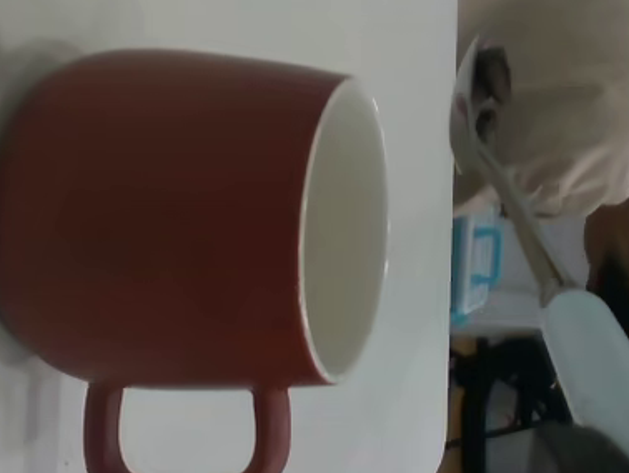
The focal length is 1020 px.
Does the spot at pixel (411, 278) or the spot at pixel (228, 119) sit farther from the camera?
The spot at pixel (411, 278) is further.
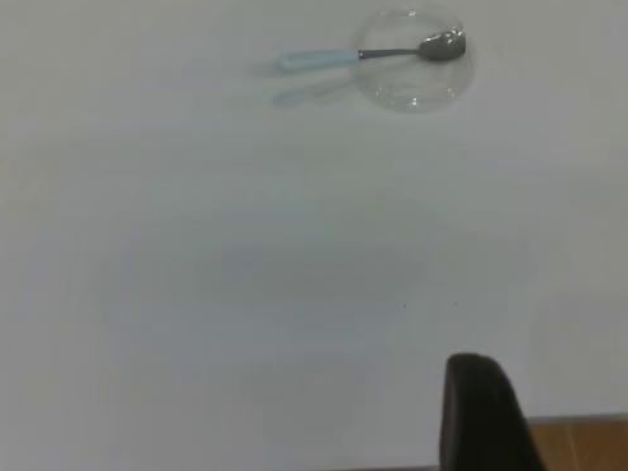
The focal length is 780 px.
Does the spot at pixel (35, 285) or the spot at pixel (152, 45) sit farther from the camera?
The spot at pixel (152, 45) is further.
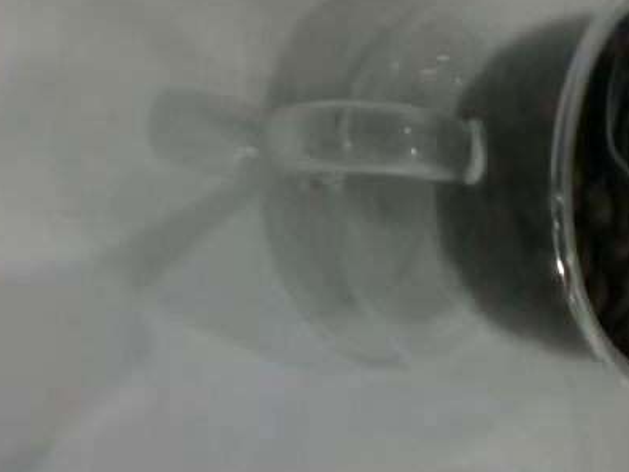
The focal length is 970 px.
Does the spot at pixel (305, 178) or the spot at pixel (3, 448) sit farther from the camera?
The spot at pixel (305, 178) is further.
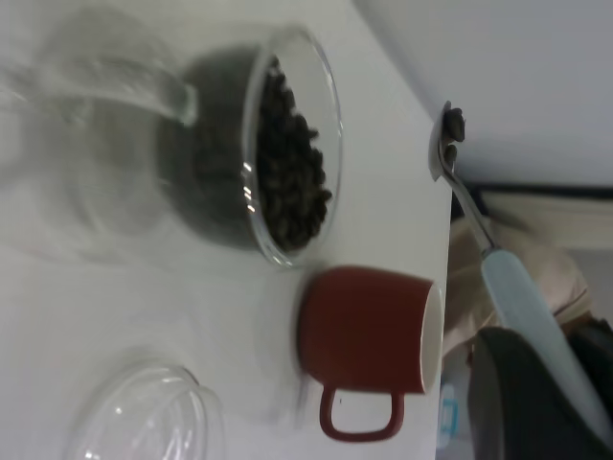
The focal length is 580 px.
Does the spot at pixel (256, 167) or the spot at pixel (536, 79) sit farther from the camera?
The spot at pixel (536, 79) is further.
